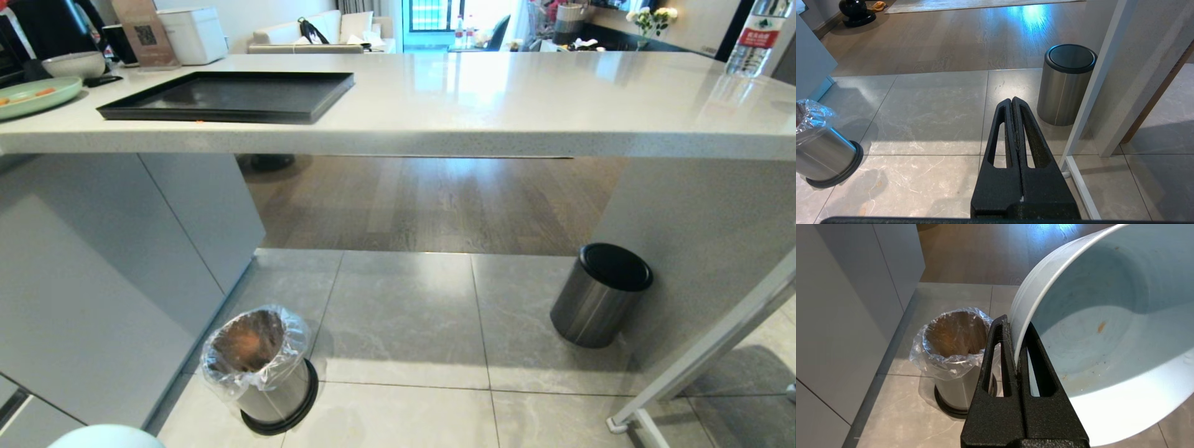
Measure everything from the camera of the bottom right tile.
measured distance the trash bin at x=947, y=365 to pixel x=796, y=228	42 centimetres.
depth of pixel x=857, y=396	70 centimetres.
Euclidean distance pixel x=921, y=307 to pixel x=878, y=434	61 centimetres.
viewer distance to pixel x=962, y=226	176 centimetres.
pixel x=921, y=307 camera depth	116 centimetres.
